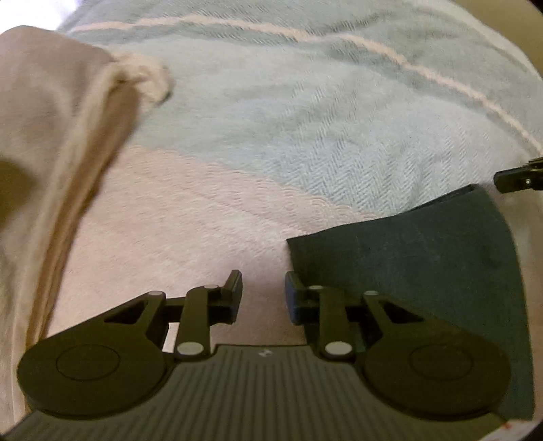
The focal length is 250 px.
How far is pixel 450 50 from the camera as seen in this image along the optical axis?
0.278m

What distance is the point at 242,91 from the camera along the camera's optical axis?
258 mm

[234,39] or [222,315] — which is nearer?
[222,315]

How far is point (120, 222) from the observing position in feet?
0.720

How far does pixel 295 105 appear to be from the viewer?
24.6 centimetres

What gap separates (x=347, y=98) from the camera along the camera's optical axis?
0.807 ft

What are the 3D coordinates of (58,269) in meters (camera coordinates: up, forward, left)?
(-0.045, 0.190, 0.224)

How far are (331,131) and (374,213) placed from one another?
0.301ft

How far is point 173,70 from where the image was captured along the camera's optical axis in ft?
0.915

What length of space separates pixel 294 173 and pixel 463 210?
0.161 meters

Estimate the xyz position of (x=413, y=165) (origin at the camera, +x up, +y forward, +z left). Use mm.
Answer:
(61, 220, -141)

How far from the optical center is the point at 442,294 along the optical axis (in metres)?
0.154

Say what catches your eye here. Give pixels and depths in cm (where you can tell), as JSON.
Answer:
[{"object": "pants", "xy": [407, 265], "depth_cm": 16.4}, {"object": "blanket", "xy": [305, 119], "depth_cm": 24.0}, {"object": "beige garment", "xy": [51, 136]}]

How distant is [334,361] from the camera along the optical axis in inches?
2.40

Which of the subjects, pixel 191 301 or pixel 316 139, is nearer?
pixel 191 301

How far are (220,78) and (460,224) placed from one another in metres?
0.303

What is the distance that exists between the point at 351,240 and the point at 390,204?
0.219 feet

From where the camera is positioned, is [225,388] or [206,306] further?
[206,306]
